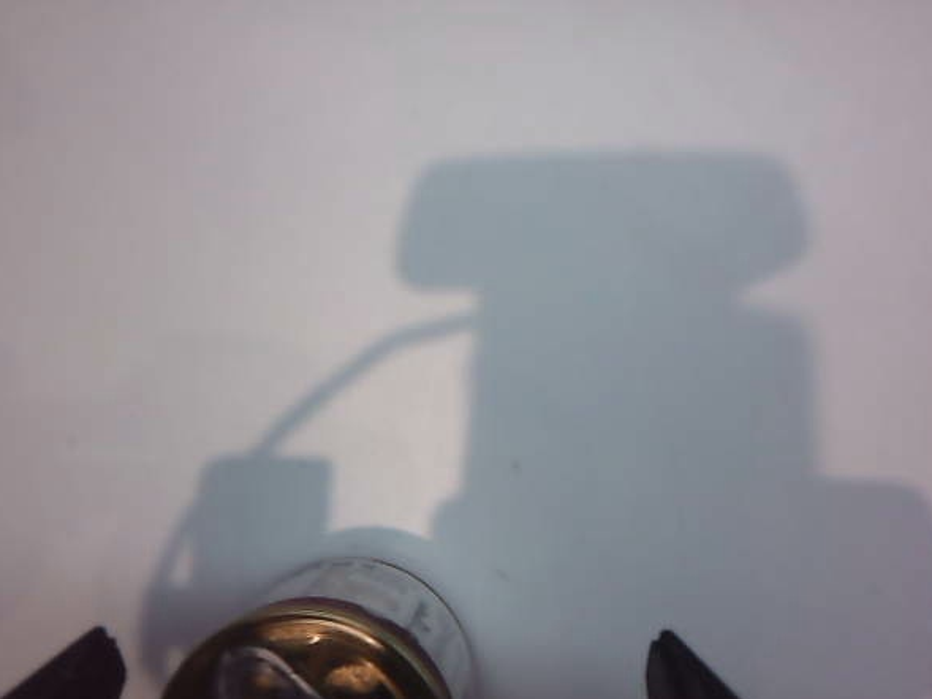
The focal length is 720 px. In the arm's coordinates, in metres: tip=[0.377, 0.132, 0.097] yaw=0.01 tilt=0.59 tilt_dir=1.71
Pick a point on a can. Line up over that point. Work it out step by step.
Can: at (322, 641)
Going straight down, the gripper lands at: (443, 553)
Offset right in the image ~ -0.017 m
Offset up in the image ~ -0.009 m
Image right, in the arm's axes = (cos(yaw), sin(yaw)) = (cos(0.01), sin(0.01)) = (1.000, 0.010)
Image up, in the arm's axes = (-sin(yaw), cos(yaw)) = (-0.010, 1.000)
Move = offset right * image right + offset up * image up = -0.017 * (1.000, 0.010) + (-0.009) * (-0.010, 1.000) = (-0.017, -0.009) m
Target = tip + move = (0.377, 0.132) + (-0.017, -0.009) = (0.360, 0.123) m
Length of the move = sqrt((-0.017)**2 + (-0.009)**2) = 0.019 m
Lined up to begin with (within 0.02 m)? 0.019 < 0.02, so yes
